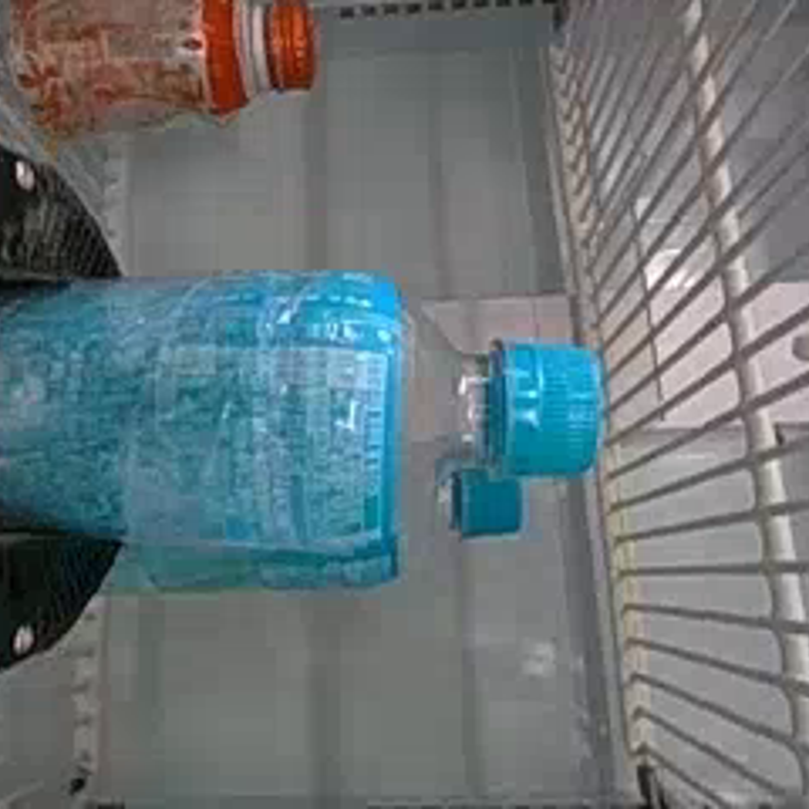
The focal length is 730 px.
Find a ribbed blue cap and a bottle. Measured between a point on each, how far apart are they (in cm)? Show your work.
Ribbed blue cap: at (476, 520), depth ≈ 26.2 cm
Bottle: at (123, 62), depth ≈ 30.8 cm
Gap across the image ≈ 23.4 cm
Depth gap = 30.8 - 26.2 = 4.6 cm
Straight-line distance = √(gap across the image² + depth gap²) = √(23.4² + 4.6²) = 23.8 cm
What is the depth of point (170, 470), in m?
0.128
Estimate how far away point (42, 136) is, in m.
0.350
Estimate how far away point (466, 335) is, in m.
0.429
